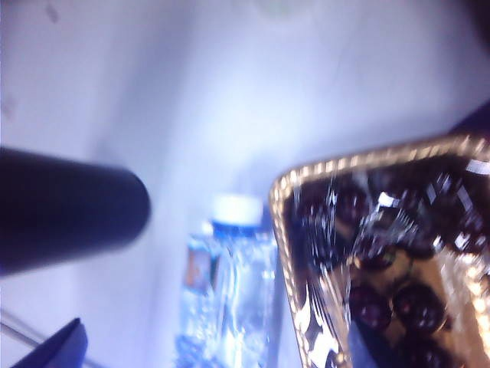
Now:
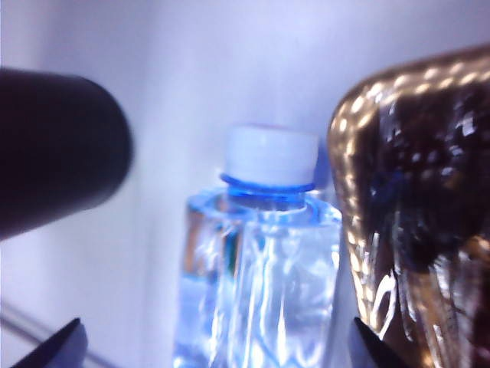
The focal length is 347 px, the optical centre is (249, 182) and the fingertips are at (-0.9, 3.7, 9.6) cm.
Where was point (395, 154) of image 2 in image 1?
[304, 211]
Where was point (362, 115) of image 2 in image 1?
[286, 189]
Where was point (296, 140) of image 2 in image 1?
[251, 201]
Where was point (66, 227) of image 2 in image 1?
[96, 265]
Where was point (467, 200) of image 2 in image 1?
[343, 235]
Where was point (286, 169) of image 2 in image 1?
[245, 216]
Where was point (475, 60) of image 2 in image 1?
[340, 163]
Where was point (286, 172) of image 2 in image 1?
[245, 218]
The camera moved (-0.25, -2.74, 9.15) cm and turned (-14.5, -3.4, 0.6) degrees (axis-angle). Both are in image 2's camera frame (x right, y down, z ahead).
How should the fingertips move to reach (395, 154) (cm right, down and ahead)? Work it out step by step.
Same point in image 1: (304, 211)
Lens distortion: small
Without the rotation = (304, 211) rotated by (14.5, 3.4, -0.6) degrees = (326, 122)
Parallax in x = 326 - 395 = -69 px
Pixels from centre = 326 - 249 = 77 px
Depth = (focal length * move right - pixels from centre * move ahead) / parallax = (347 * (-0.25) - 77 * 9.15) / (-69) = (-86.75 - 704.55) / (-69) = -791.3 / (-69) = 11.5 cm
Right of the camera = (x - centre x) * depth / focal length = (395 - 249) * 11.5 / 347 = 4.8 cm
Down from the camera = (y - centre y) * depth / focal length = (154 - 182) * 11.5 / 347 = -0.9 cm
Offset = (right, down, depth) - fingertips = (4.8, -0.9, 11.5) - (-0.9, 3.7, 9.6) = (5.7, -4.6, 1.9) cm
Would the fingertips close on that exact spot? no
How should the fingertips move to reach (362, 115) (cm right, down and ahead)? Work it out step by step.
Same point in image 1: (286, 189)
Lens distortion: small
Without the rotation = (286, 189) rotated by (14.5, 3.4, -0.6) degrees = (308, 99)
Parallax in x = 308 - 362 = -54 px
Pixels from centre = 308 - 249 = 59 px
Depth = (focal length * move right - pixels from centre * move ahead) / parallax = (347 * (-0.25) - 59 * 9.15) / (-54) = (-86.75 - 539.85) / (-54) = -626.6 / (-54) = 11.6 cm
Right of the camera = (x - centre x) * depth / focal length = (362 - 249) * 11.6 / 347 = 3.8 cm
Down from the camera = (y - centre y) * depth / focal length = (115 - 182) * 11.6 / 347 = -2.2 cm
Offset = (right, down, depth) - fingertips = (3.8, -2.2, 11.6) - (-0.9, 3.7, 9.6) = (4.7, -5.9, 2.0) cm
Would the fingertips close on that exact spot? no
